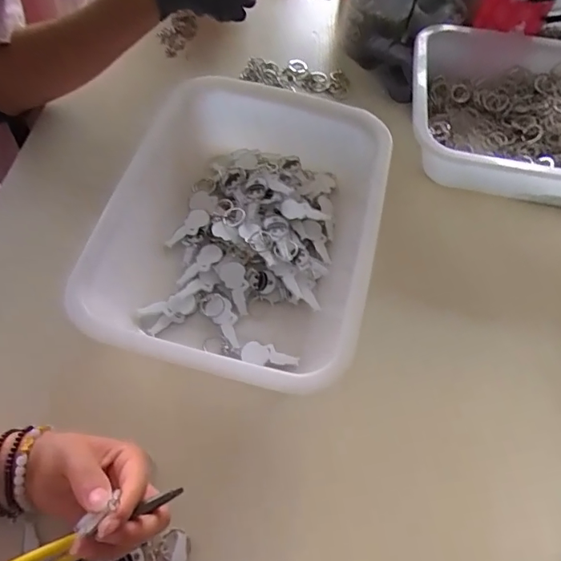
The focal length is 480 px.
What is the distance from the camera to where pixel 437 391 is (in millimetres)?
504

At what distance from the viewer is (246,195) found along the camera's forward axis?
52.6 cm

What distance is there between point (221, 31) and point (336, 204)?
0.38m

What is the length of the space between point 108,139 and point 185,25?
26.8 centimetres

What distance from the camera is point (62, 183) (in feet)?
1.89

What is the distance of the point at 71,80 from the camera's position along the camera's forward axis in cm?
58.1

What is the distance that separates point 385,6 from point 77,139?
461 mm

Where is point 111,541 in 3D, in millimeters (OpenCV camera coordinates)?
(-106, 164, 299)

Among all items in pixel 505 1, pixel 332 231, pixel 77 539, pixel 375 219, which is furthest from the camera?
pixel 505 1

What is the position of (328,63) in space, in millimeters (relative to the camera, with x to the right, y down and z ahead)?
(77, -350, 769)

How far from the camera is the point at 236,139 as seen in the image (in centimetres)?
57.8

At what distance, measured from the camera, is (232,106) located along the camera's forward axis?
0.55 meters

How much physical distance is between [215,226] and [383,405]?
26.4 centimetres

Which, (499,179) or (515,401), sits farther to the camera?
(499,179)

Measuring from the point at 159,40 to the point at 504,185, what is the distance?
534 millimetres

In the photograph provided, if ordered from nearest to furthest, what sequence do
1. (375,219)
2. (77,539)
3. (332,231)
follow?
(77,539) → (375,219) → (332,231)

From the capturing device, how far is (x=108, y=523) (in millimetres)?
285

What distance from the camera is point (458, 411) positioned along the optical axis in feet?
1.62

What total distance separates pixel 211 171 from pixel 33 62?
0.23m

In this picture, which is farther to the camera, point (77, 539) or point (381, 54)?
point (381, 54)

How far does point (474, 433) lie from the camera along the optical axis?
1.587 feet

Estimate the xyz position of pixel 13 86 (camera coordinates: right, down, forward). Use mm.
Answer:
(-312, -226, 555)

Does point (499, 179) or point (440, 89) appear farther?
point (440, 89)
